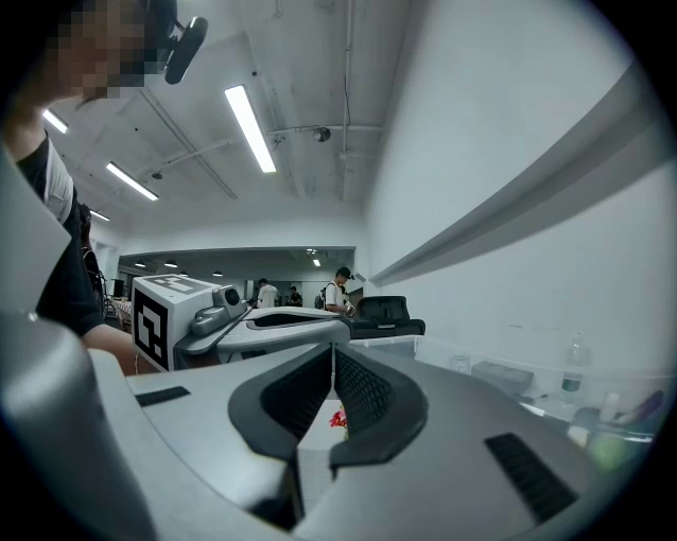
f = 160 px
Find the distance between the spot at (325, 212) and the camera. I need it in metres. I'd estimate 3.11m.
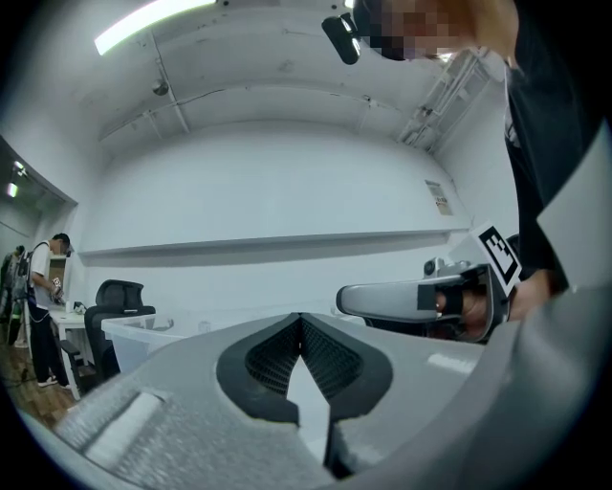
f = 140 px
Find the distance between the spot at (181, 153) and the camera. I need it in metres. I'd estimate 1.21m.
